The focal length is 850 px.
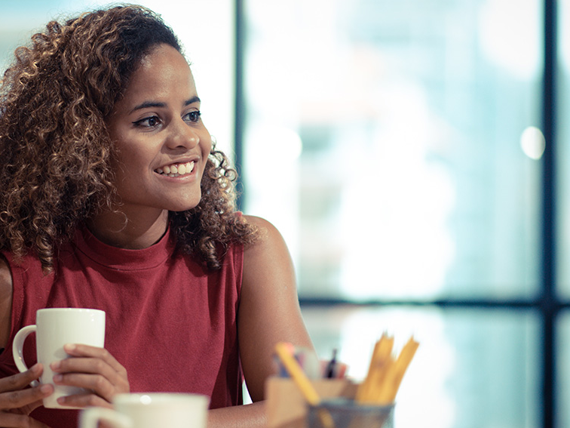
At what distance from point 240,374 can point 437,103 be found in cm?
270

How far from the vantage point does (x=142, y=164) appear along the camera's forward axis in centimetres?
135

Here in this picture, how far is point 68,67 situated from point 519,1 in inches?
113

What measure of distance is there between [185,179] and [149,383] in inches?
12.7

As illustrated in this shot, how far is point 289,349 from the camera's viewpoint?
2.40 feet

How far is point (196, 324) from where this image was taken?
4.37 ft

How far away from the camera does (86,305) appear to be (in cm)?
129

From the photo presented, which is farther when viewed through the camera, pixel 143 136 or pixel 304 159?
pixel 304 159

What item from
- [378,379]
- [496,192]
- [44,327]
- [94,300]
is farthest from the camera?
[496,192]

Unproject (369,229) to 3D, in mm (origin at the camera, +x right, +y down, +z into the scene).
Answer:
(379, 68, 3855)

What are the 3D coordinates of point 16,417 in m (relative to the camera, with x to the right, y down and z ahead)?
(-0.32, 0.24, 0.98)

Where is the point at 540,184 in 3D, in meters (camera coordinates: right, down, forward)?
(1.09, -0.13, 3.72)

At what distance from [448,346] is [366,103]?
1.14 meters

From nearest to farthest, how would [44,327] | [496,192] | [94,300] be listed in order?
[44,327] < [94,300] < [496,192]

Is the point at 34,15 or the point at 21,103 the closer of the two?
the point at 21,103

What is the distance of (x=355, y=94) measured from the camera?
3.95m

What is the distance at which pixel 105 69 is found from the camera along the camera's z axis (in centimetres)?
135

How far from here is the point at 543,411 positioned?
369 cm

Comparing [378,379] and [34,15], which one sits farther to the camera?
[34,15]

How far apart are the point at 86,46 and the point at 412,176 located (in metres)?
2.65

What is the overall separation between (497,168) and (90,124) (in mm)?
2753

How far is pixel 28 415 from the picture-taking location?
3.31 ft

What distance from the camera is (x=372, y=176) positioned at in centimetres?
389
